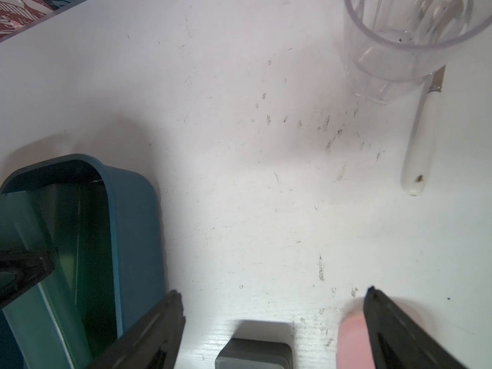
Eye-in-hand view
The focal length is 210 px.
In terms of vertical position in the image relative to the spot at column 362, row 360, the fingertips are further up.
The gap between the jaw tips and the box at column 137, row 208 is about 7 inches.
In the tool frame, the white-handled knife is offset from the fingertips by 5 inches to the right, 1 inch up and 4 inches forward.
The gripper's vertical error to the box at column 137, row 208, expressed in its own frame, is 1 inch down.
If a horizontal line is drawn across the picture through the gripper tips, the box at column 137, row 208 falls above it.
